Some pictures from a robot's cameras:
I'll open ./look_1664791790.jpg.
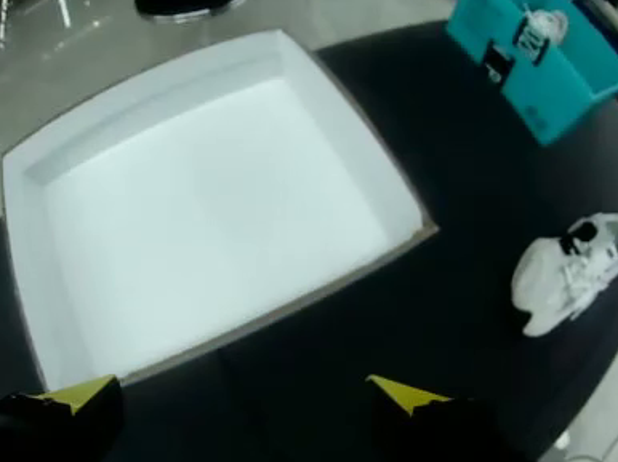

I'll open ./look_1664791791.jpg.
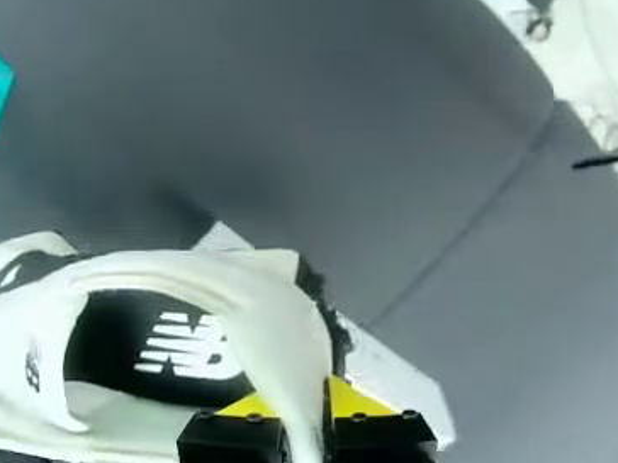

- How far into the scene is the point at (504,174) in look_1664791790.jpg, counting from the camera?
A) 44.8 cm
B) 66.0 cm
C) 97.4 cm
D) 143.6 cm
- A)
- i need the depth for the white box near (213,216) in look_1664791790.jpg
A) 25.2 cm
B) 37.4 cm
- B)
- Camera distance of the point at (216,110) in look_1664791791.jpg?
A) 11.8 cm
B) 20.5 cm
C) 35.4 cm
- C)
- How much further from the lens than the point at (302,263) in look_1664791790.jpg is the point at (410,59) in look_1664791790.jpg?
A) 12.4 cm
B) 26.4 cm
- A)
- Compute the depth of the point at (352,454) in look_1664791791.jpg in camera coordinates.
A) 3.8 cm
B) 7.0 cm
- B)
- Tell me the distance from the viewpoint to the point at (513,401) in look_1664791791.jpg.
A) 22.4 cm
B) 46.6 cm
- B)
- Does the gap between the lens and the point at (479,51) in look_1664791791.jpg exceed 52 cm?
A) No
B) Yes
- A)
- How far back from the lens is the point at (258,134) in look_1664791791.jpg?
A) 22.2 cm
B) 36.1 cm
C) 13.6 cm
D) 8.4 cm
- B)
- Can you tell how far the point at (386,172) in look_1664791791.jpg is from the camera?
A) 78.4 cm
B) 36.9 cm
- B)
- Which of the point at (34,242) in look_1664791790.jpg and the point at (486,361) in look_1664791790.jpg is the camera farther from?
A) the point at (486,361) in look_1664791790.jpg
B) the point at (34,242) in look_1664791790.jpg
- A)
